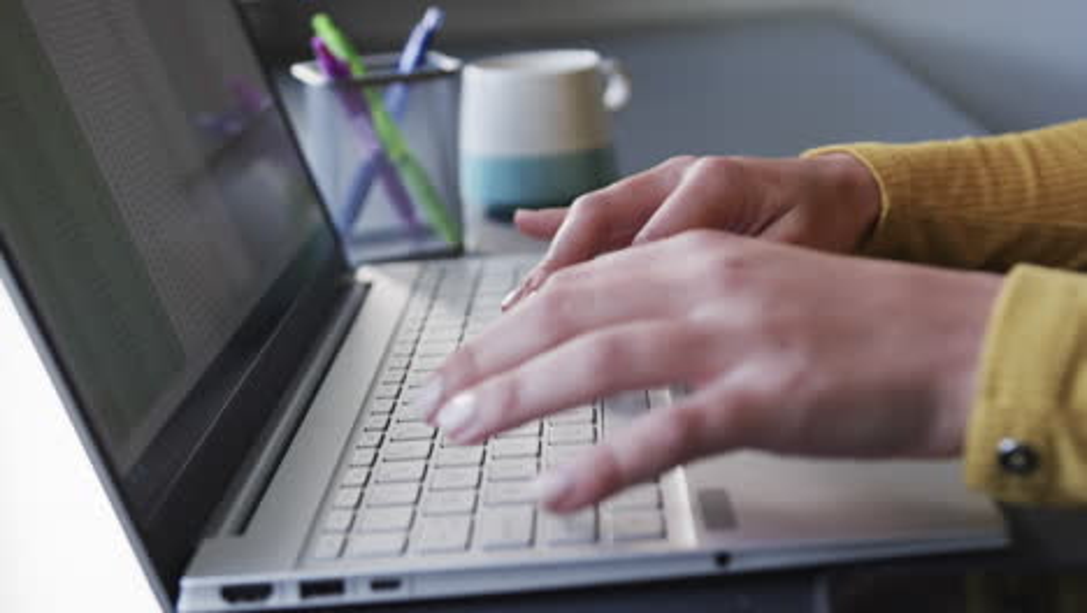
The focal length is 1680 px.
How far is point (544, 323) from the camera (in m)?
0.580
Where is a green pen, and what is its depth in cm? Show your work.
Position in the image: (391, 133)
Endpoints: (321, 15), (456, 242)
Apparent size = √((456 - 321)² + (242 - 15)²) = 264 px
Real size ≈ 13.3 cm
Depth = focal length × real size / apparent size = 1680 × 13.3 / 264 = 84.6 cm
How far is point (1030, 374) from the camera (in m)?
0.539
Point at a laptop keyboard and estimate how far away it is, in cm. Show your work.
Position in the image: (468, 479)
Endpoints: (370, 400), (658, 539)
Apparent size = √((658 - 370)² + (539 - 400)²) = 320 px
Real size ≈ 11.5 cm
Depth = focal length × real size / apparent size = 1680 × 11.5 / 320 = 60.4 cm
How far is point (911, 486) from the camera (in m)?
0.577
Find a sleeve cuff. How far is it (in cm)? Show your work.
Position in the image: (888, 186)
Endpoints: (867, 142), (893, 256)
Apparent size = √((893 - 867)² + (256 - 142)²) = 117 px
Real size ≈ 5.0 cm
Depth = focal length × real size / apparent size = 1680 × 5.0 / 117 = 71.8 cm
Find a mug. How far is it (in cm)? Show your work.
Position in the image: (537, 128)
Endpoints: (463, 198), (614, 61)
Apparent size = √((614 - 463)² + (198 - 61)²) = 204 px
Real size ≈ 10.7 cm
Depth = focal length × real size / apparent size = 1680 × 10.7 / 204 = 88.1 cm
